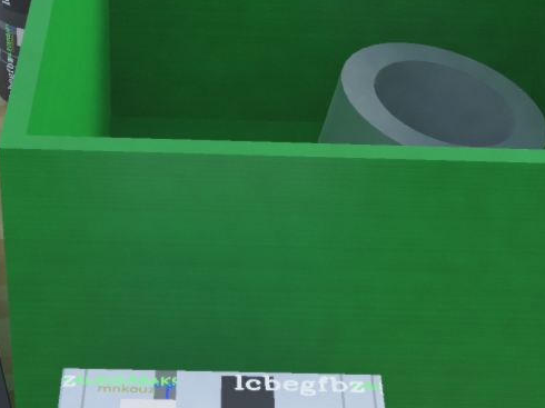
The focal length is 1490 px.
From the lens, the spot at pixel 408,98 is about 805 millimetres away.
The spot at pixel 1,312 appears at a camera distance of 729 millimetres.
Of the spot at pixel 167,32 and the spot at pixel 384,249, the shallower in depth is the spot at pixel 384,249.
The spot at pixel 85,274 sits 476 millimetres from the camera.
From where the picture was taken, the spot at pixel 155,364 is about 499 millimetres away.
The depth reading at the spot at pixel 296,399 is 418 millimetres.
